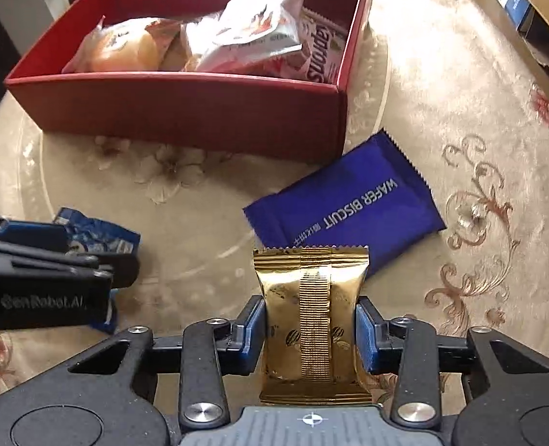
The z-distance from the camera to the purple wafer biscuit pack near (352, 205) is 20 centimetres.
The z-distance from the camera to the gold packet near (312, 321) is 13 centimetres.
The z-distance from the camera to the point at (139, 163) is 24 centimetres.
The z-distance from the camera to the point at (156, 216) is 22 centimetres.
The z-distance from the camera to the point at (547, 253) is 18 centimetres.
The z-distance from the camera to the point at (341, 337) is 12 centimetres.
